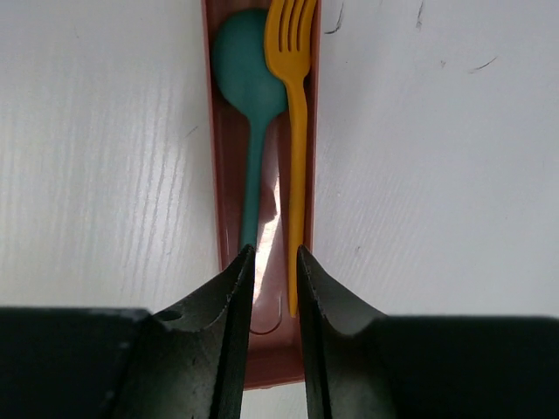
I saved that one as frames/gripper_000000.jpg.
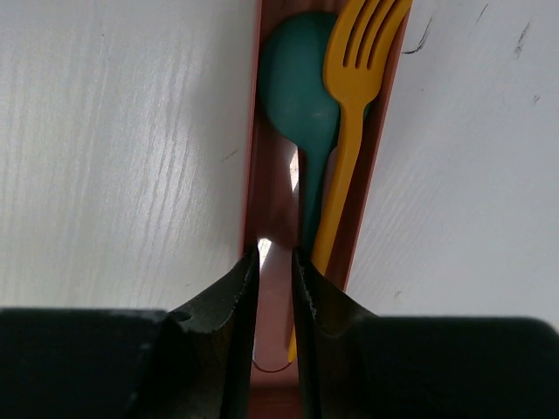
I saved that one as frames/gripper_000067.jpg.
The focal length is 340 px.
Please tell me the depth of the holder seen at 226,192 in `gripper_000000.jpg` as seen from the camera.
17.2 cm

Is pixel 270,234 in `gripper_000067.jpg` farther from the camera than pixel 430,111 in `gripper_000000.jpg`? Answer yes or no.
no

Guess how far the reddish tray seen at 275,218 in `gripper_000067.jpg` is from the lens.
14.7 cm

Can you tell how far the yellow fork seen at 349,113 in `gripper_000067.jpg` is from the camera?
11.4 cm

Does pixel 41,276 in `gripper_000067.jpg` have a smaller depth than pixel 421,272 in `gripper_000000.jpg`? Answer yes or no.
yes

